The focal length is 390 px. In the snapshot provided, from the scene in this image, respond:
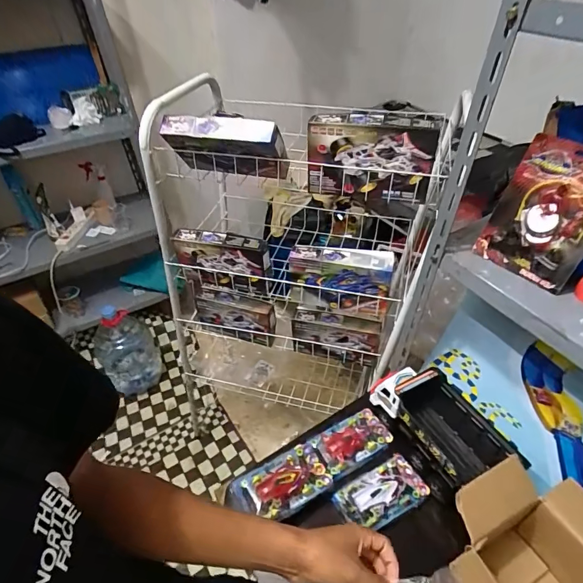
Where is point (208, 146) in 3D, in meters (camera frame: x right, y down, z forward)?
(-0.168, -0.293, 0.793)

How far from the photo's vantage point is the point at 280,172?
0.829m

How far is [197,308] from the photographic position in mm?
1154

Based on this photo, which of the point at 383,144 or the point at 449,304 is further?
the point at 449,304

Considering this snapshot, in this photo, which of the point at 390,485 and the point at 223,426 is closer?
the point at 390,485

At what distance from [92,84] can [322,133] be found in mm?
1339

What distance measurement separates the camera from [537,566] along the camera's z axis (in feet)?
2.274

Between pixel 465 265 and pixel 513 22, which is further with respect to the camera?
pixel 465 265

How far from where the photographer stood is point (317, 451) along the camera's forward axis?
835mm

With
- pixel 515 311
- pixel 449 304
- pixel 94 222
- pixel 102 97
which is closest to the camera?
pixel 515 311

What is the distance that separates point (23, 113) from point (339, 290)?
148.2 centimetres

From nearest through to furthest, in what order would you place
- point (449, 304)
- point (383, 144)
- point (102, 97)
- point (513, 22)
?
point (513, 22) → point (383, 144) → point (449, 304) → point (102, 97)

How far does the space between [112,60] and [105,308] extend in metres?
0.986

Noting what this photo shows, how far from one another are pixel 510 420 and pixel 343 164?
0.657 metres

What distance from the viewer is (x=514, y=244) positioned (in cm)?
66.4

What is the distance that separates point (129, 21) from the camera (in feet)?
5.711

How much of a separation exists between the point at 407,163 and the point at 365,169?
76mm

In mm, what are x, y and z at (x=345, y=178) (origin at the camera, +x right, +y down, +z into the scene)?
(106, -221, 770)

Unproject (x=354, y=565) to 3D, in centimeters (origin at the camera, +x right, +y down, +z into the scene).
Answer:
(7.2, 31.3, 44.9)

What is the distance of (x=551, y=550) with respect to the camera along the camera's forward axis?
681 mm

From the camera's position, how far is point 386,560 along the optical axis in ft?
1.610

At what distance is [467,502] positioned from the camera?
62.7 centimetres

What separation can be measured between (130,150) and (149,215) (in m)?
0.401
